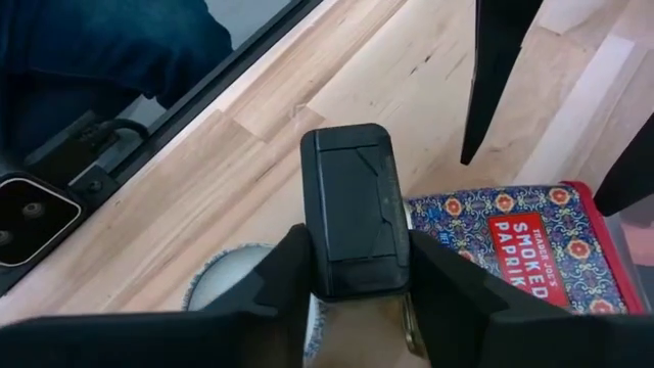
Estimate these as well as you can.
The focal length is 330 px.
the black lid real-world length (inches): 2
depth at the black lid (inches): 4
